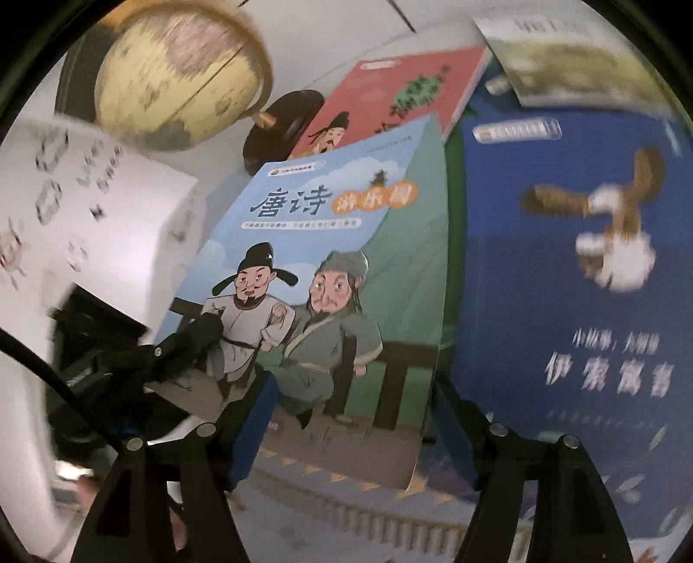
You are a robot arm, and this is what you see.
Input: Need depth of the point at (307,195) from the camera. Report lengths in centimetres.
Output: 17.2 cm
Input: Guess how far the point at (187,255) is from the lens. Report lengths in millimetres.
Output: 397 mm
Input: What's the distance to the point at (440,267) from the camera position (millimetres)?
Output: 121 mm
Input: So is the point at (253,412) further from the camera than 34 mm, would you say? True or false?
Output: true
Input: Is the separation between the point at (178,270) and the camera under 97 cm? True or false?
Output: true
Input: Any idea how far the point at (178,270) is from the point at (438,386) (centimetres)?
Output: 48.5 cm
